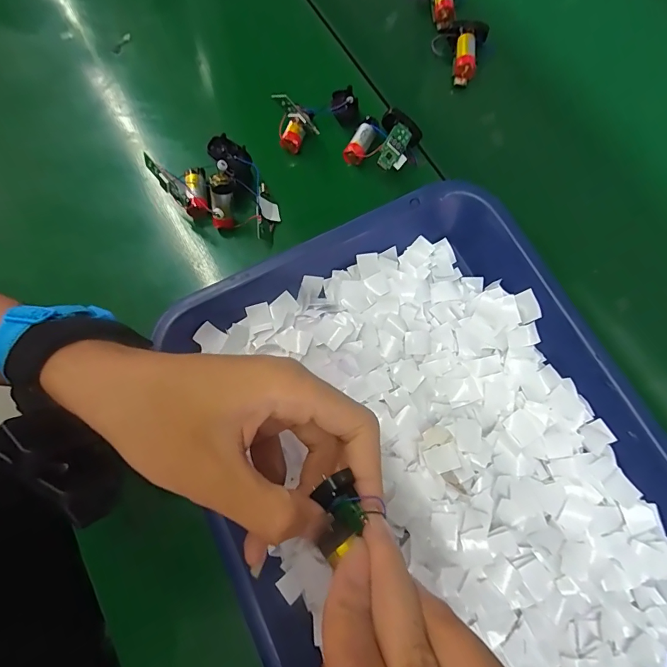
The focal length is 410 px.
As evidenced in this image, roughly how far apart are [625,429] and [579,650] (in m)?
0.12

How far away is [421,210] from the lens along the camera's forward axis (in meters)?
0.28

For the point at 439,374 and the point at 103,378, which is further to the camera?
the point at 439,374

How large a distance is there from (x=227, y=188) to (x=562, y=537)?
0.30 metres

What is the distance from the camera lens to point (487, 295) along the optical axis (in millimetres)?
280

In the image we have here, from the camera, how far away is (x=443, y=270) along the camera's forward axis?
29.6 cm

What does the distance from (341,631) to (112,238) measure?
1.013 ft

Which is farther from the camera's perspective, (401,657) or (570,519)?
(570,519)

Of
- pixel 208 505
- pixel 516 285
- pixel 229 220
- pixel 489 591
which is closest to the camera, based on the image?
pixel 208 505

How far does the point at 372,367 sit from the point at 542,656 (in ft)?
0.60

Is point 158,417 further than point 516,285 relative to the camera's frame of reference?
No

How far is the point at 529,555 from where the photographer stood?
0.24m

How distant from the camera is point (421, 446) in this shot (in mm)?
252

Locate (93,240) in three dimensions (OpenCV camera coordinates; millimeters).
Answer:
(-189, -73, 327)

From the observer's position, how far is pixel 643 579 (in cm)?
23.2

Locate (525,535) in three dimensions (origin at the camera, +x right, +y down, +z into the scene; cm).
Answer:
(11.2, 11.7, 24.1)

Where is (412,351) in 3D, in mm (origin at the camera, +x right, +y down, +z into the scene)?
(51, 12, 267)

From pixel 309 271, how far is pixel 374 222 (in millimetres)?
55

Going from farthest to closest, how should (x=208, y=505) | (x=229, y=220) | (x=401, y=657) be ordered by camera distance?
(x=229, y=220) > (x=208, y=505) > (x=401, y=657)

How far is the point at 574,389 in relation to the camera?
26.0 cm

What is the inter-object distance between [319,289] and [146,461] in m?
0.16

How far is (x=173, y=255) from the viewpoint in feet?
1.04

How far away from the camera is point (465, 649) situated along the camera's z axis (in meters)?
0.13
